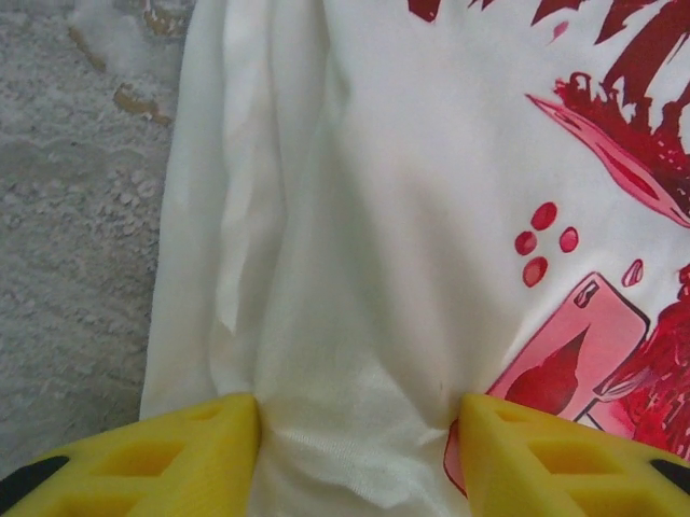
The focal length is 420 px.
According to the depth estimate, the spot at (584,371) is 0.101 metres from the camera.
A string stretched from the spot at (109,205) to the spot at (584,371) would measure 0.114 metres.
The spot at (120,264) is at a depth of 0.088 metres.
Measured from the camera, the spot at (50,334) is 0.084 metres away.
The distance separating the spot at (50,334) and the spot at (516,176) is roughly 0.103 metres.
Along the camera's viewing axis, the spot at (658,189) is 0.102 metres out.
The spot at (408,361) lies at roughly 0.089 metres from the camera.
